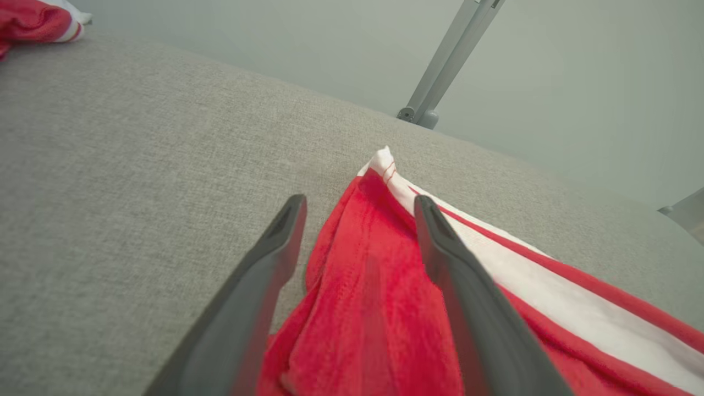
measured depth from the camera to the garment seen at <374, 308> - 5.0 inches
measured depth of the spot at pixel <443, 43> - 20.2 inches
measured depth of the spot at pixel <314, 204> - 6.4 inches
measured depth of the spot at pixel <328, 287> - 4.9 inches
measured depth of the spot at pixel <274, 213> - 5.8 inches
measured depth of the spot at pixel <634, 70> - 21.3 inches
